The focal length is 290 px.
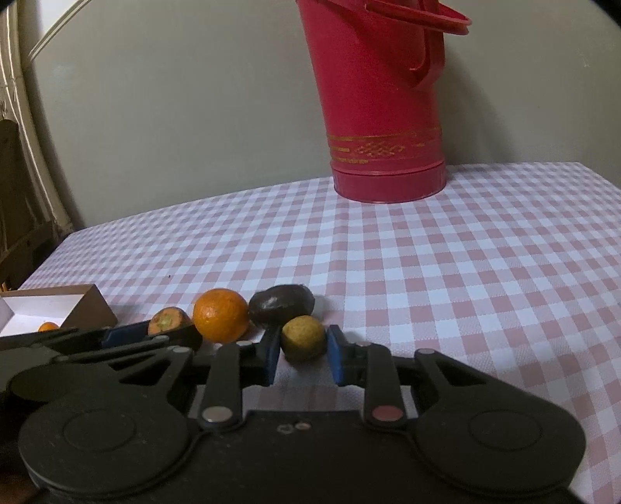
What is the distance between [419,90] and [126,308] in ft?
1.213

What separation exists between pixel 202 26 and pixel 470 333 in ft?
1.741

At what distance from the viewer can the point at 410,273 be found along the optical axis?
20.8 cm

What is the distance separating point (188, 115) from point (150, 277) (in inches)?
11.98

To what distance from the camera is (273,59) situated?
357 millimetres

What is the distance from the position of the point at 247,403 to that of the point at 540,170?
0.485 m

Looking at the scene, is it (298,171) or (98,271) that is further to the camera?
(298,171)

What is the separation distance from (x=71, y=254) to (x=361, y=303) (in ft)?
1.826

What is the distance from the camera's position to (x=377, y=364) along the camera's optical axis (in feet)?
0.272

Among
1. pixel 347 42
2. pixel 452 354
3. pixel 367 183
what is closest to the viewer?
pixel 452 354

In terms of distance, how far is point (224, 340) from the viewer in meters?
0.176

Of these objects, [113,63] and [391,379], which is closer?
[391,379]

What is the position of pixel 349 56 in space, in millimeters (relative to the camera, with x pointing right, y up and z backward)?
(45, 205, -233)

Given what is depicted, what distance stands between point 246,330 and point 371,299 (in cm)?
8.8

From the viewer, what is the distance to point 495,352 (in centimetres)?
13.3

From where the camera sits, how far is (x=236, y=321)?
17.6 cm

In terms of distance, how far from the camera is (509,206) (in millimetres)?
253

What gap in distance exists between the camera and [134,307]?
0.246 meters

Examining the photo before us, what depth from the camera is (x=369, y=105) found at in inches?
10.20

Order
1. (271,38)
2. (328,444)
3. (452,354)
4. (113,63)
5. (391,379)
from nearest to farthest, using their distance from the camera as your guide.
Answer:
(328,444) < (391,379) < (452,354) < (271,38) < (113,63)

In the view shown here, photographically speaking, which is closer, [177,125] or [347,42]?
[347,42]

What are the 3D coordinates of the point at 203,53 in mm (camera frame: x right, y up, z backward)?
(-161, 338, -358)

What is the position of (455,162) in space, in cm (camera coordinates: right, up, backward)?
(24.1, 15.8, -39.6)
